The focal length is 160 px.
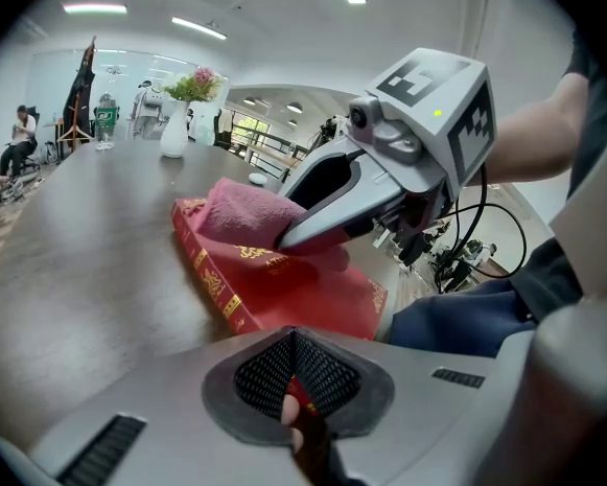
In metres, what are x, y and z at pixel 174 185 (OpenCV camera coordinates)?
(-0.295, -0.136, 0.290)

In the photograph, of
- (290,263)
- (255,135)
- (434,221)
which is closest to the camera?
(434,221)

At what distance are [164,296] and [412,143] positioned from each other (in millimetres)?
259

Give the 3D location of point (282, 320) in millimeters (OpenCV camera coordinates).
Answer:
(-16, 61, 115)

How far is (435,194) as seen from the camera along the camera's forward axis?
10.7 cm

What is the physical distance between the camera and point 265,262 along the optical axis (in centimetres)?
16.0

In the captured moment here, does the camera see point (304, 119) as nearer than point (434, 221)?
No

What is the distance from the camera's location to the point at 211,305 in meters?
0.137

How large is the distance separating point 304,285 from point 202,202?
0.174m

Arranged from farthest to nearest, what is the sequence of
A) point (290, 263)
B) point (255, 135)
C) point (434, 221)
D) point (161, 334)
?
point (255, 135)
point (290, 263)
point (434, 221)
point (161, 334)

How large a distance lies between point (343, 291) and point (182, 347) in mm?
167

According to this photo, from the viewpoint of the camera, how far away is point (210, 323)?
0.401 ft

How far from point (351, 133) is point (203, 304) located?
223 mm

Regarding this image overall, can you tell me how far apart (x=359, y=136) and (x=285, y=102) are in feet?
18.581

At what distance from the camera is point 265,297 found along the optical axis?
125 millimetres

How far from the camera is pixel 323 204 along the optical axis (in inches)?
4.93

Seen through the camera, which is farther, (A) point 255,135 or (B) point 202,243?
(A) point 255,135

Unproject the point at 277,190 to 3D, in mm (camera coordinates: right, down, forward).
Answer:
(-92, -187, 543)

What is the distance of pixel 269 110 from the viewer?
4.104 metres

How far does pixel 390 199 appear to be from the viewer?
0.108 m

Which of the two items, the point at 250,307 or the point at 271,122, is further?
the point at 271,122

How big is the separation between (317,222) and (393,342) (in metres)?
0.222

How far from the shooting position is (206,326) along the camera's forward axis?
0.388 ft
